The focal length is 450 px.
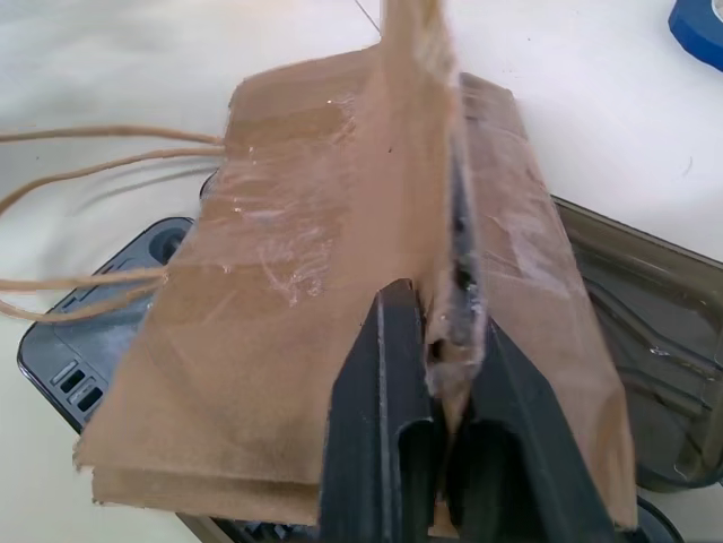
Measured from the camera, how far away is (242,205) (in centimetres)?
15.1

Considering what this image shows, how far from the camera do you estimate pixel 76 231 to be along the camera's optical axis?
0.204 metres

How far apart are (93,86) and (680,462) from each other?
346 millimetres

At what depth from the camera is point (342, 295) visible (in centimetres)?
11.5

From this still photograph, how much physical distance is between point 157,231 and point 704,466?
0.200m

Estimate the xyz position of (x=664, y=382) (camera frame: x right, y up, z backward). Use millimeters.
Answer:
(99, -36, -142)

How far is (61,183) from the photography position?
223 millimetres

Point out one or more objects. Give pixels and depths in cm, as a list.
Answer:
- smoky lid (633, 328): 15.2 cm

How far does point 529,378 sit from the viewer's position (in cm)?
6.5

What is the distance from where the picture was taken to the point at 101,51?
0.306 meters

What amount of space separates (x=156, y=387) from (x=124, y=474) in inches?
0.76

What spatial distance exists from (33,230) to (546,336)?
224 mm

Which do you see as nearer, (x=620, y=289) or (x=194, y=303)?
(x=194, y=303)

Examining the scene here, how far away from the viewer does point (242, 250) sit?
5.28 inches

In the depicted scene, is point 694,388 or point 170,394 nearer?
point 170,394

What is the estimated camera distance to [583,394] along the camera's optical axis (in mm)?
92

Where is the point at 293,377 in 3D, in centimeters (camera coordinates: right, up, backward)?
(-1.4, -2.4, -10.0)

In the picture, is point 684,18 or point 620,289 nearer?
point 620,289
